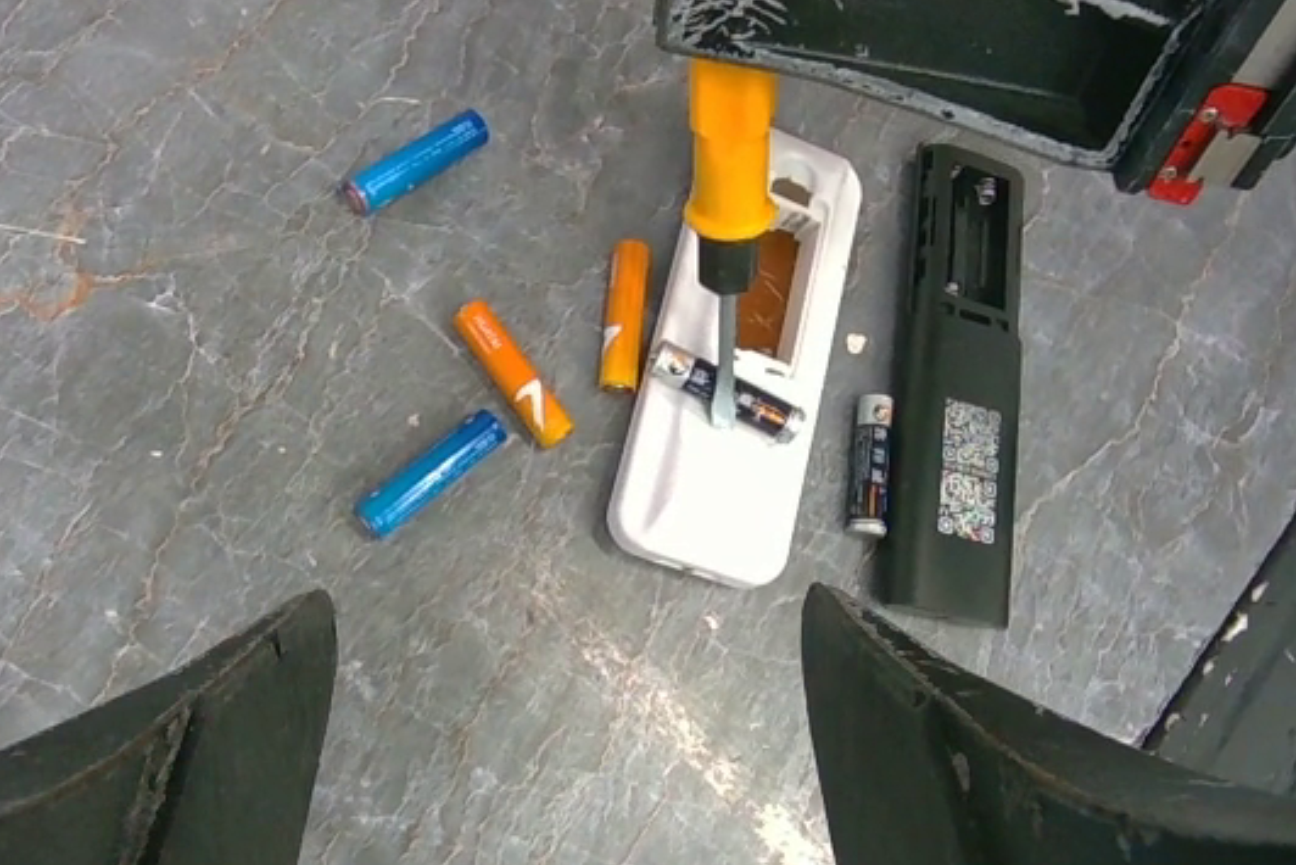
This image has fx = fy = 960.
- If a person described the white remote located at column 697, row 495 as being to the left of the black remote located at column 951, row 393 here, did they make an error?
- No
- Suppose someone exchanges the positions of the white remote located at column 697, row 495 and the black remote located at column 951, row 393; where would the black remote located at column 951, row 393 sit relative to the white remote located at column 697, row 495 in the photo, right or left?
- Left
